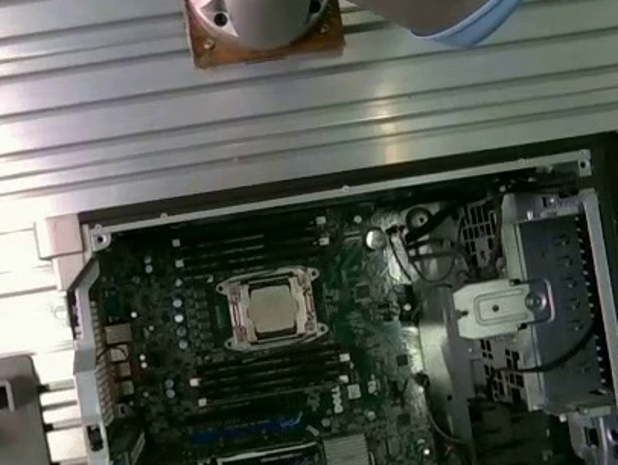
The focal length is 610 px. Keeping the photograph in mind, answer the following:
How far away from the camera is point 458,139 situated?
664 mm

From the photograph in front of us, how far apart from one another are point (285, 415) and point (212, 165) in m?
0.26

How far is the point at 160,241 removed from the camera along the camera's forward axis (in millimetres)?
584

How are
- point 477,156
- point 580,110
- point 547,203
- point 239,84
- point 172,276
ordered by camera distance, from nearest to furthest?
point 477,156
point 547,203
point 172,276
point 239,84
point 580,110

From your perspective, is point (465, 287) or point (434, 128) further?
point (434, 128)

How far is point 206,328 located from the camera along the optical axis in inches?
22.94

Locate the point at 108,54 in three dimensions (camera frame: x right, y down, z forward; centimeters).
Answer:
(-20.7, -18.4, 61.8)

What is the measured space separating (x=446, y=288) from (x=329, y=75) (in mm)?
252

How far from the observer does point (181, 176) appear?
2.026ft

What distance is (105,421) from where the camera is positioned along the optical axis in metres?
0.44

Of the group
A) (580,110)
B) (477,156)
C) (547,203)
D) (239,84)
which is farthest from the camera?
(580,110)

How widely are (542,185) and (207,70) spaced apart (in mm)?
340

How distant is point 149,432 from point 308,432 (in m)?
0.16

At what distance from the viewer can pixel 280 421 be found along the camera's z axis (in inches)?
23.09

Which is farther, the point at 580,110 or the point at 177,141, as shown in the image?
the point at 580,110

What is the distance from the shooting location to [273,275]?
59.7 centimetres

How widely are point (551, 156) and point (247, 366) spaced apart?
12.77 inches

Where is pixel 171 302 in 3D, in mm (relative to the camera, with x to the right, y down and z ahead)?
(-136, 69, 582)

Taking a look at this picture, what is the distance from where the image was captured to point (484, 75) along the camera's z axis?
677 millimetres

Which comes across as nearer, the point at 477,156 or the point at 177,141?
the point at 477,156

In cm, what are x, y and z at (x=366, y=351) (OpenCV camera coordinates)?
(5.6, 11.9, 60.7)

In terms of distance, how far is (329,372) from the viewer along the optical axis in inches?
23.41

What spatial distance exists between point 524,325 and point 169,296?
1.077 feet
